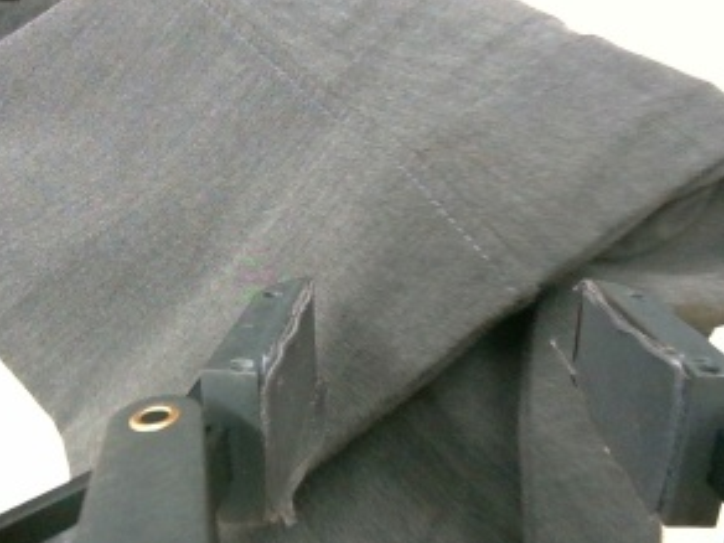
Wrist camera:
Input: Tell me the distance between the camera and the spot at pixel [70, 303].
Output: 15.7cm
Input: camera to the spot at pixel [353, 162] distance pls
Output: 14.4cm
Input: Say how much deeper the spot at pixel [397, 264] sits than the spot at pixel [162, 437].
Output: 6.5cm
Input: The spot at pixel [189, 437] and the spot at pixel [78, 343]: which is further from the camera?
Output: the spot at pixel [78, 343]
Input: Estimate the camera's range to the spot at pixel [177, 405].
Output: 6.8cm
Input: Based on this photo, what's the distance between the spot at pixel [78, 343] and the spot at pixel [353, 162]?
Output: 8.8cm
